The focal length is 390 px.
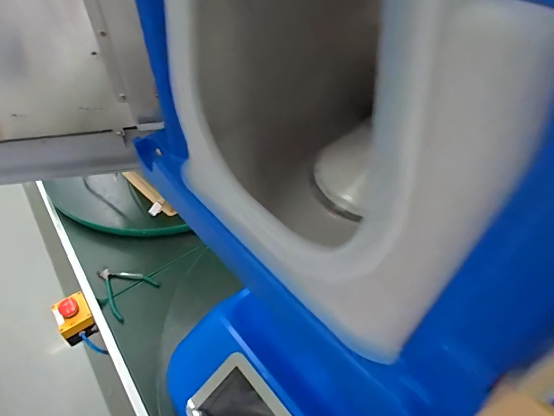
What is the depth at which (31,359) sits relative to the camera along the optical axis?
141.5cm

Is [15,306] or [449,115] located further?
[15,306]

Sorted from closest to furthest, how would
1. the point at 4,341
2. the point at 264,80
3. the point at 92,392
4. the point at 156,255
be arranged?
1. the point at 264,80
2. the point at 156,255
3. the point at 92,392
4. the point at 4,341

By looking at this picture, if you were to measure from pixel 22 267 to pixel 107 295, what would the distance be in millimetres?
1095

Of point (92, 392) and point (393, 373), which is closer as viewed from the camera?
point (393, 373)

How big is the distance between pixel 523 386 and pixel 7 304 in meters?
1.880

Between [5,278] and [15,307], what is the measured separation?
145 mm

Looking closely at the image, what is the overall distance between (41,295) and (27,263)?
169mm

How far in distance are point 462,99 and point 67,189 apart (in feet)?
3.366

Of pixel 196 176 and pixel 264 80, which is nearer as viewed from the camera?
pixel 196 176

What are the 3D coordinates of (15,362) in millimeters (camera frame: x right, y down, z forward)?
(-979, 573, 1405)

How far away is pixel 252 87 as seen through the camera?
351 mm

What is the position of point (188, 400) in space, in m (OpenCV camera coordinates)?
(-0.143, 0.306, 0.629)

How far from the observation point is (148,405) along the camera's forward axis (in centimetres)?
68.4

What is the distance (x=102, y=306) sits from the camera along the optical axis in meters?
0.819

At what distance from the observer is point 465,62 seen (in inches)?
4.79

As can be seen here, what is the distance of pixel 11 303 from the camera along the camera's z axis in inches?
61.03

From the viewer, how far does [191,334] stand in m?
0.685

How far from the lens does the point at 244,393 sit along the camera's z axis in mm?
910

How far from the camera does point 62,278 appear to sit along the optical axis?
1.641 metres

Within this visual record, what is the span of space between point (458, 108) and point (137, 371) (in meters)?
0.755

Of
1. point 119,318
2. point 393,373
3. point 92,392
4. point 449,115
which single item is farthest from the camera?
point 92,392

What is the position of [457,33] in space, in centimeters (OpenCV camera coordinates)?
(5.4, -5.2, 11.7)
